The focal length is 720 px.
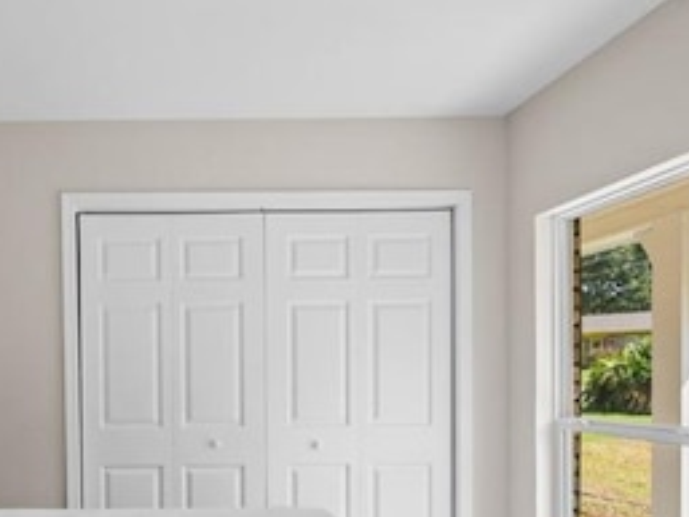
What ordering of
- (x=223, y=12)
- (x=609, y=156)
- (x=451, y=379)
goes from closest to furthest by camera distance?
(x=223, y=12) → (x=609, y=156) → (x=451, y=379)

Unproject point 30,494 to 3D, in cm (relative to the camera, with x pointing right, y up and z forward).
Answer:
(-152, -115, 319)

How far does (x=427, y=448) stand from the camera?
12.4 feet

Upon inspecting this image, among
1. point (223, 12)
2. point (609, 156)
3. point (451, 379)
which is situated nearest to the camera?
point (223, 12)

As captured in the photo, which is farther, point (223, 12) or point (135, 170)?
point (135, 170)

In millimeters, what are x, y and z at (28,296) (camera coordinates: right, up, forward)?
(-1544, -172, 3297)

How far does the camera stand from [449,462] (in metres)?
3.79

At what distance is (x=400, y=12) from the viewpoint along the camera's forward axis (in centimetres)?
275

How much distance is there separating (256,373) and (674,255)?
1.76m

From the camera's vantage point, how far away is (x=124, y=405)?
11.2ft

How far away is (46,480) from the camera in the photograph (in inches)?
127

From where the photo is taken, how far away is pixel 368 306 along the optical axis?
3782 mm

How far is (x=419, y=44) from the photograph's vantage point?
3.04 meters

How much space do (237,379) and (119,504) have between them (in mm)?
861

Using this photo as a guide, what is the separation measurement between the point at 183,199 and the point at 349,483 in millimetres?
1645

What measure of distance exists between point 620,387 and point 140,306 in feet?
6.88

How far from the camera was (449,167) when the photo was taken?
12.9 ft

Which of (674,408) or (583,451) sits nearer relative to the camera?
(674,408)

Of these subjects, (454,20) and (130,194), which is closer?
(454,20)

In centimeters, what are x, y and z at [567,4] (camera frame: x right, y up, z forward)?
(68, 83, 284)

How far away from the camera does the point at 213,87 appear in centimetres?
321

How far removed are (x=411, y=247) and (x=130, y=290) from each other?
55.9 inches

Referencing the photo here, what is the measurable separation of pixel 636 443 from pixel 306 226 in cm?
168
